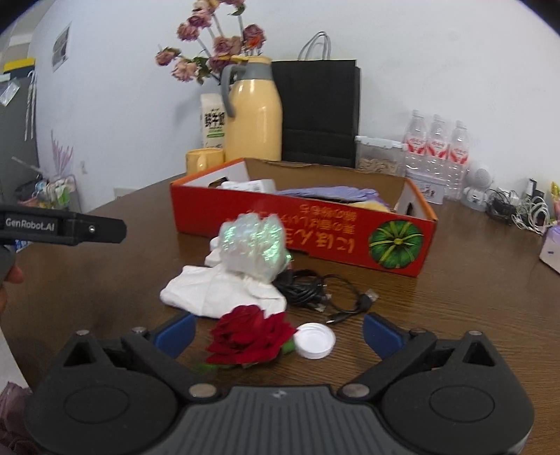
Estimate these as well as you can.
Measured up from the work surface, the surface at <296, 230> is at 3 centimetres.
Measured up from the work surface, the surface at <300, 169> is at 6 centimetres.
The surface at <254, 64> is 29 centimetres above the work surface.
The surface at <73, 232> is 10 centimetres above the work surface.
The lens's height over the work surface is 16 centimetres.
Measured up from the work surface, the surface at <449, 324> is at 0 centimetres.
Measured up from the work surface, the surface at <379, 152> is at 10 centimetres.
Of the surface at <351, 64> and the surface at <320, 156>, the surface at <351, 64> is higher.
